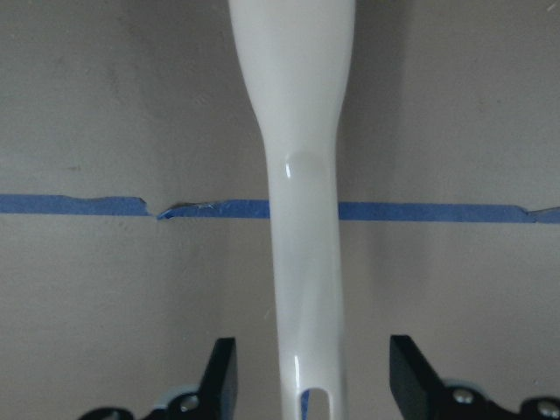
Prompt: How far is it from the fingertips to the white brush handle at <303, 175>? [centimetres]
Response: 7.5 centimetres

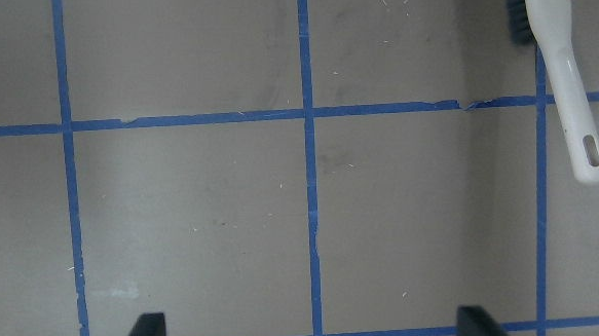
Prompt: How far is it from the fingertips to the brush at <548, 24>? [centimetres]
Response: 39.2 centimetres

